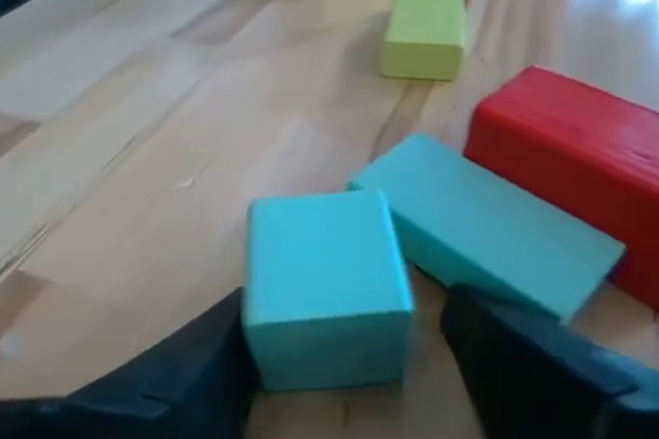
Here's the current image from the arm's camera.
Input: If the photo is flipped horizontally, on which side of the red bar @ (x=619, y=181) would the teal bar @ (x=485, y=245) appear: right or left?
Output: right
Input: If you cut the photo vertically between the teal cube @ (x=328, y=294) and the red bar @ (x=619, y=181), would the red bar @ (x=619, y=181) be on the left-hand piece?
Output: no
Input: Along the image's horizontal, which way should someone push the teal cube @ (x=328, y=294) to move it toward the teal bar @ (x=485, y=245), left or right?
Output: right
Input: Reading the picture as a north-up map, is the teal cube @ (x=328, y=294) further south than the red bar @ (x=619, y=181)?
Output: yes
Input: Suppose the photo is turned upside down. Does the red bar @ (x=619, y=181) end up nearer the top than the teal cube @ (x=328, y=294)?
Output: no
